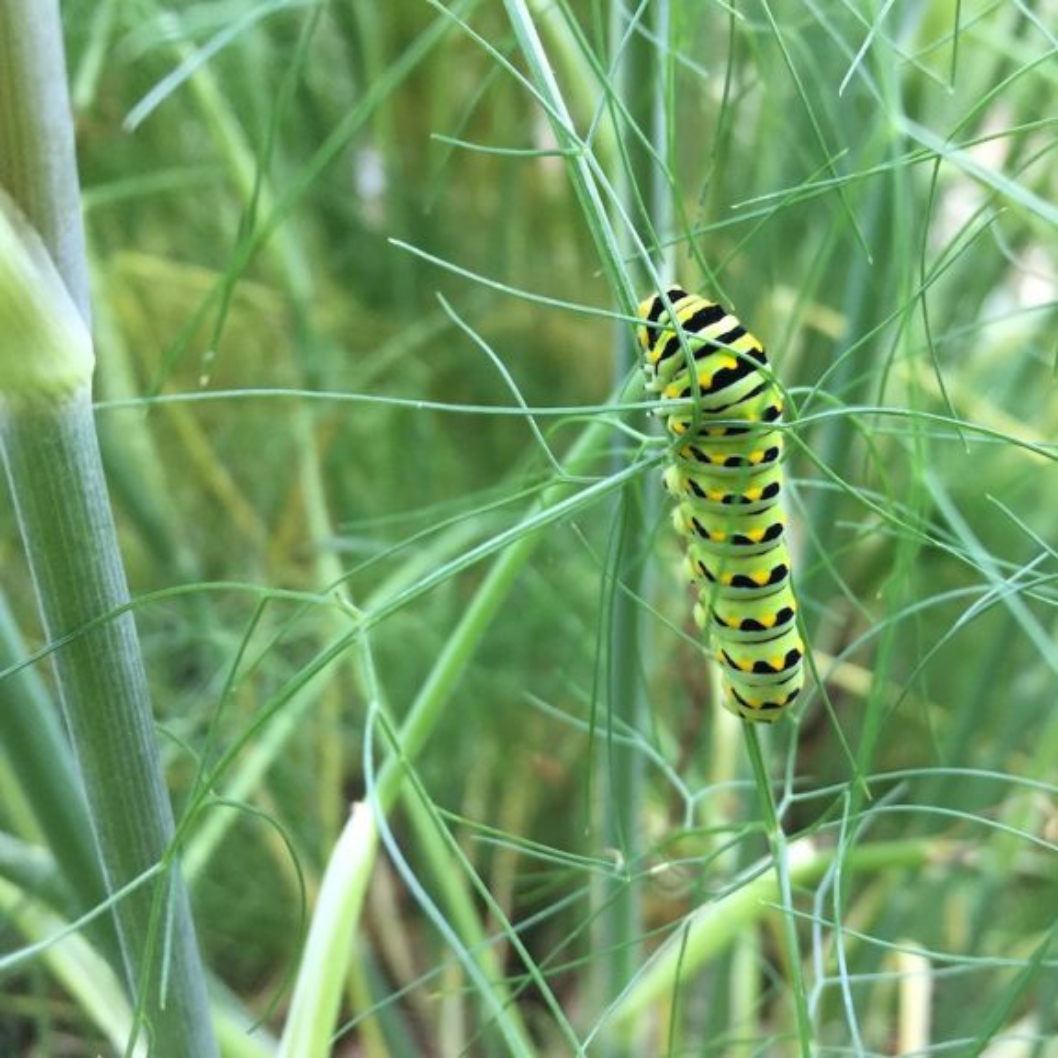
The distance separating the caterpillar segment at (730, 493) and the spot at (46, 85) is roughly 3 inches.
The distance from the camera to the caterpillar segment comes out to 8 inches.
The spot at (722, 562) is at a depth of 8 inches.
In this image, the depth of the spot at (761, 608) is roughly 8 inches.
